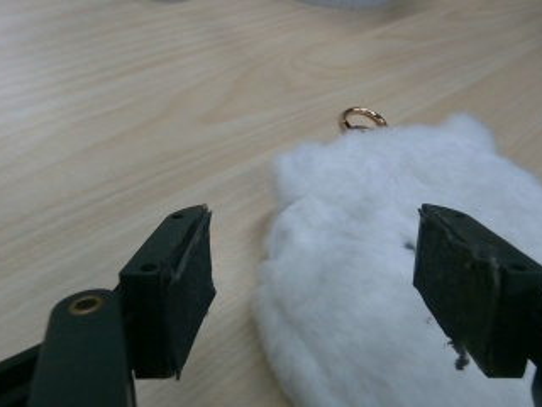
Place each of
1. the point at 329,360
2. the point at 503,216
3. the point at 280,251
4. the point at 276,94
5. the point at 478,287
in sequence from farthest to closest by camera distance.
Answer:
the point at 276,94 → the point at 503,216 → the point at 280,251 → the point at 329,360 → the point at 478,287

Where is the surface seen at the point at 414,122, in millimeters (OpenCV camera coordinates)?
(87, -49, 219)

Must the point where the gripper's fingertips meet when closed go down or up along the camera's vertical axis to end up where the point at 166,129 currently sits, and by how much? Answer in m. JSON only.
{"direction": "up", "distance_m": 0.043}

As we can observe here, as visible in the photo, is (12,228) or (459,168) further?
(459,168)

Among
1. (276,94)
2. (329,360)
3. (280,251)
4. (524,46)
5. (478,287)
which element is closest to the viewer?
(478,287)

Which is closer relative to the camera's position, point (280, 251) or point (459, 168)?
point (280, 251)

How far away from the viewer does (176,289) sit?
73mm

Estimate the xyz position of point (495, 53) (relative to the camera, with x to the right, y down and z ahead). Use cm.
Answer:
(18.2, -12.2, 28.9)

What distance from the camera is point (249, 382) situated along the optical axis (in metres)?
0.12

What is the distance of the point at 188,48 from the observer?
220 millimetres

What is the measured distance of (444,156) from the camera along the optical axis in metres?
0.19

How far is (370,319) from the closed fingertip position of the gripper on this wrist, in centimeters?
4.1

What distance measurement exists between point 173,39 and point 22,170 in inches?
4.58

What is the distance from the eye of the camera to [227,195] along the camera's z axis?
16.6 cm

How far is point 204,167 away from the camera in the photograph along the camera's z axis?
0.17 meters

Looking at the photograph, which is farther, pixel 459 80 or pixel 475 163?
pixel 459 80

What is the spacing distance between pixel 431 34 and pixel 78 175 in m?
0.27

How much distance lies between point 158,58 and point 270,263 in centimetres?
13.9

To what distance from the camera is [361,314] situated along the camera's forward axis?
0.418ft

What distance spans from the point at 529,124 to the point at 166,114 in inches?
9.23

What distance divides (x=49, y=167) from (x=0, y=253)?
41 mm

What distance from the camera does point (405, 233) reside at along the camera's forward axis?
154 mm

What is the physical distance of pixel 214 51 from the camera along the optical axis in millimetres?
223

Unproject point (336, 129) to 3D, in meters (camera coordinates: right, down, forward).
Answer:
(0.036, -0.041, 0.203)

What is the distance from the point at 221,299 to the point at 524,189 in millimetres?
161

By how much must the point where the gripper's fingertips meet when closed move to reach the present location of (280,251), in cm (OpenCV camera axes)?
(-1.0, 1.2, 3.3)

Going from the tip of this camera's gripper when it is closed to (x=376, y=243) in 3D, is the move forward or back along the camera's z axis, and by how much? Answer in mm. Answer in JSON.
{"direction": "forward", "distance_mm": 35}
